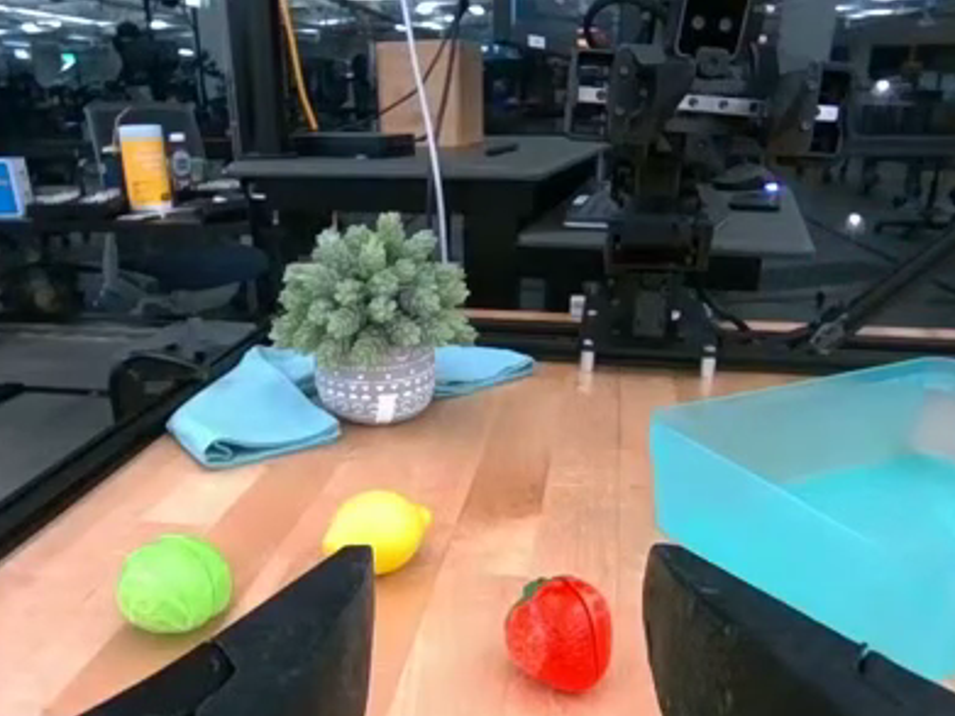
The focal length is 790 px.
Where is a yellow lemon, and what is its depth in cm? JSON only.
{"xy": [377, 521], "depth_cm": 40.3}
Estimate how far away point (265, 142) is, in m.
1.143
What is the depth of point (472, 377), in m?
0.676
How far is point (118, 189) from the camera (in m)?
2.161
